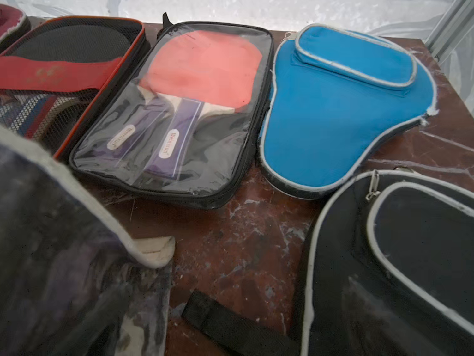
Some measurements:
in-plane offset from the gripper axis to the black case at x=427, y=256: 129 millimetres right and 24 millimetres down
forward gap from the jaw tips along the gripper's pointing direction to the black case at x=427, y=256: 40 millimetres
